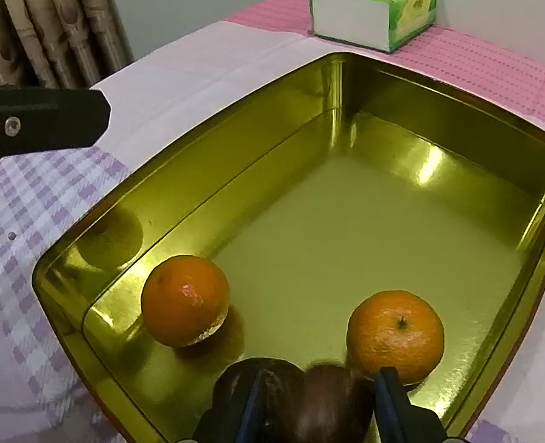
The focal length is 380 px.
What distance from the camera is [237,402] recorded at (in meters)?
0.09

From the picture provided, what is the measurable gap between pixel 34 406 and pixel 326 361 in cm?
15.9

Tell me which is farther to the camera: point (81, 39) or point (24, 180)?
point (81, 39)

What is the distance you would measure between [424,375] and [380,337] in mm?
24

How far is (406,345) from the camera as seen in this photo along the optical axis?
0.403ft

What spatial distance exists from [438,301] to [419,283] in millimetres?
13

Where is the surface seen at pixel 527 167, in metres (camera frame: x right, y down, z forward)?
(0.149, -0.038, 0.185)

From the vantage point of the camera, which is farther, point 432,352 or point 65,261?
point 65,261

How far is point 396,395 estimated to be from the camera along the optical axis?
0.09 m

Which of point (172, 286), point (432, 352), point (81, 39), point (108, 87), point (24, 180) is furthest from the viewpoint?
point (81, 39)

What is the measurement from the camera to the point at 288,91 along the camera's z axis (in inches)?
9.01

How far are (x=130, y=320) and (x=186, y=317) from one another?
5.3 centimetres

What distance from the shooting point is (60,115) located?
9.2 centimetres

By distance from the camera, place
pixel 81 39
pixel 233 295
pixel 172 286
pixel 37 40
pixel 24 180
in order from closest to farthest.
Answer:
pixel 172 286 < pixel 233 295 < pixel 24 180 < pixel 37 40 < pixel 81 39

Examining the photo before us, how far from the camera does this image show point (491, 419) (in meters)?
0.12

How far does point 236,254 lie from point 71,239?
8.6 cm

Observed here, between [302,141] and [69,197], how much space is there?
0.18 m

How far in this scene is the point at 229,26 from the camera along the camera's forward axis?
44.8 centimetres

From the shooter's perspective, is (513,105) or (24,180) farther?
(24,180)

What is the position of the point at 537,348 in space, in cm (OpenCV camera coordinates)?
(12.3, 5.5, 13.6)

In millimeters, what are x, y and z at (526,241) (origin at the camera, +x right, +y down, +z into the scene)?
(140, 6, 175)

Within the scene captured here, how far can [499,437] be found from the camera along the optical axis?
114 mm

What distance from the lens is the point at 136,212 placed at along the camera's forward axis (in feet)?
0.62
